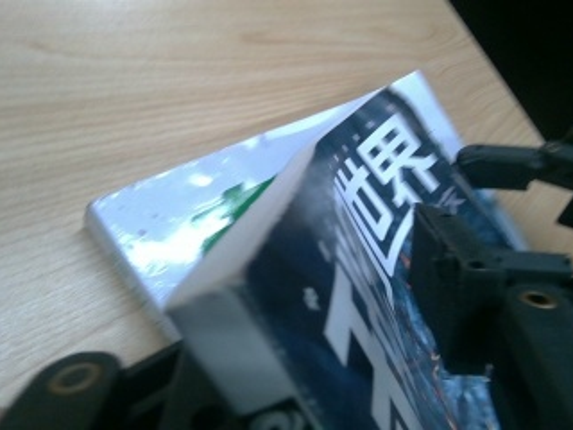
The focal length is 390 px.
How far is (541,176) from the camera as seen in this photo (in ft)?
0.58

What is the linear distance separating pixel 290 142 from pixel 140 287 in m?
0.08

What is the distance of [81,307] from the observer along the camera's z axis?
11.6 centimetres

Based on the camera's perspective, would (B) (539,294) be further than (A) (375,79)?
No

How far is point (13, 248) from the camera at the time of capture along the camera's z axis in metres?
0.11

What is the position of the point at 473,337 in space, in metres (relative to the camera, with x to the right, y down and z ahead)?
(0.037, 0.024, 0.074)

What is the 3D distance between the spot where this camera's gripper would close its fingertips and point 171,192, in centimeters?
5.8

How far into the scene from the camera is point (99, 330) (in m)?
0.12

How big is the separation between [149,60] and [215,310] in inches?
5.80

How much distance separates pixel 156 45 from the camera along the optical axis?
168mm

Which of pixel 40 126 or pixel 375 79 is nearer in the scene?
pixel 40 126

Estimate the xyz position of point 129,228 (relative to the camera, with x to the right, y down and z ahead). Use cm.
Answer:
(-4.4, 0.4, 11.4)

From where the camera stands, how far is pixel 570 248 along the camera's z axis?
291 mm

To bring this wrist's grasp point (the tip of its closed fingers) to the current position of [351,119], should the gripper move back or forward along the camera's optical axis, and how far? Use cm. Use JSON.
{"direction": "forward", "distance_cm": 5.6}

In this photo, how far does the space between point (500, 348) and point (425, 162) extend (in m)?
0.13

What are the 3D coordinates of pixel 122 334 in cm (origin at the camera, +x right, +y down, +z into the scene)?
(-4.7, 3.5, 11.8)

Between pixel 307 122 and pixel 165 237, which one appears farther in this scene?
pixel 307 122

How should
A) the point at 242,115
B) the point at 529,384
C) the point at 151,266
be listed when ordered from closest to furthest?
the point at 529,384, the point at 151,266, the point at 242,115

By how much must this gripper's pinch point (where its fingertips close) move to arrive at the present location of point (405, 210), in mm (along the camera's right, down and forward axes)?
(32, -9, 52)

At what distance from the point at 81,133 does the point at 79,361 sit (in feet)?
0.32

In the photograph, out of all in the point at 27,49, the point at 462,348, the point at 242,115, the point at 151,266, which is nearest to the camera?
the point at 462,348

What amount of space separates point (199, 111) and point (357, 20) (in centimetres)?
15.8

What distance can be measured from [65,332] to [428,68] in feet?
0.93

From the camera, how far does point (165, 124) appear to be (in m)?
0.15

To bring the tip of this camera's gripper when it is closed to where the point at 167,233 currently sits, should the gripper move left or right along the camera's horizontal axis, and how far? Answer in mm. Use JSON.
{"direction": "left", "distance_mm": 55}

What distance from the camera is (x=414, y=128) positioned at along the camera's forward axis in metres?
0.19

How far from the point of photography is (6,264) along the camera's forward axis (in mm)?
112
